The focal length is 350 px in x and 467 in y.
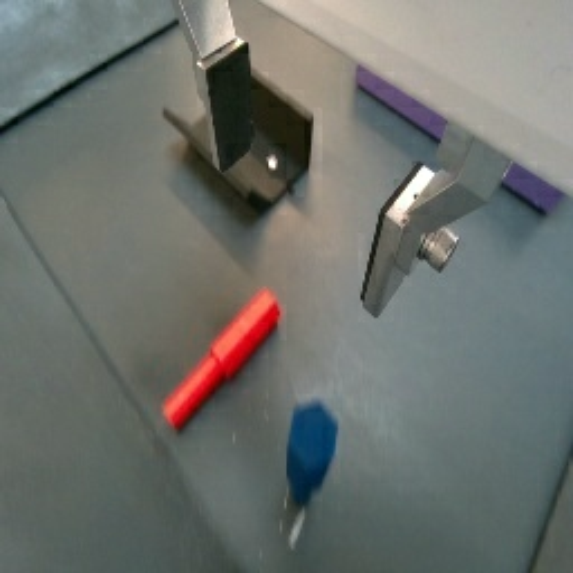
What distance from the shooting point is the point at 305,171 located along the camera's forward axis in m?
0.355

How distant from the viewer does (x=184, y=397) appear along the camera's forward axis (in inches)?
9.51

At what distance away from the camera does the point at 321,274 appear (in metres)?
0.305

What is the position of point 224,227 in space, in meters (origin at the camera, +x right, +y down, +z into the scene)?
(-0.051, -0.041, 0.326)

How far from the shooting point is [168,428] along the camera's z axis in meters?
0.249

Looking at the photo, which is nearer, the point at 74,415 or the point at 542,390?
the point at 74,415

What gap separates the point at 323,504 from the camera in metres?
0.230

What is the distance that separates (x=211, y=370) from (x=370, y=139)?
25.5 centimetres

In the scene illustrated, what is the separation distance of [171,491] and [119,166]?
255mm

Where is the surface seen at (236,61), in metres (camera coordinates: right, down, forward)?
(-0.018, -0.069, 0.142)

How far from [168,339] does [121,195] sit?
0.134m

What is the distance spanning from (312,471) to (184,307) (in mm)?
177

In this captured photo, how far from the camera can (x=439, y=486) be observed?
23.5 centimetres

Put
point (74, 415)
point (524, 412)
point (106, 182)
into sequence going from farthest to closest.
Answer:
point (106, 182) → point (524, 412) → point (74, 415)

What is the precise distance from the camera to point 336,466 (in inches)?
9.44

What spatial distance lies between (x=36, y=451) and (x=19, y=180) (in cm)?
25.4

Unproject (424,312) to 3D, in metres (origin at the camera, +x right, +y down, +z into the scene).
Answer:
(0.120, 0.016, 0.290)

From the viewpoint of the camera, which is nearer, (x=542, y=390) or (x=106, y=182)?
(x=542, y=390)

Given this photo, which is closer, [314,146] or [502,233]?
[502,233]

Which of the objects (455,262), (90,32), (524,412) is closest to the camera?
(524,412)

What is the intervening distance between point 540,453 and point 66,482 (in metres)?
0.305

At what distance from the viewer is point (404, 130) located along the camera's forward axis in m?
0.384

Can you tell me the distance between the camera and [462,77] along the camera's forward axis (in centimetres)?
6.5
